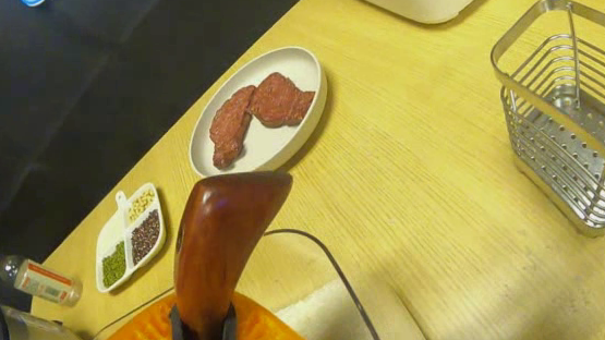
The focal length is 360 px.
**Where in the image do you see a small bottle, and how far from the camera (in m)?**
(28,279), 0.397 meters

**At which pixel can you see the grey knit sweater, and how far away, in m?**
There isn't a grey knit sweater in this view.

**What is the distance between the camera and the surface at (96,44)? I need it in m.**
0.500 meters or so.

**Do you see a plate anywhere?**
yes

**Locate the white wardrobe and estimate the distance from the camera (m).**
The camera can't see the white wardrobe from here.

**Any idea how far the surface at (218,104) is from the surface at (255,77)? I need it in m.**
Around 0.071 meters, point to point.

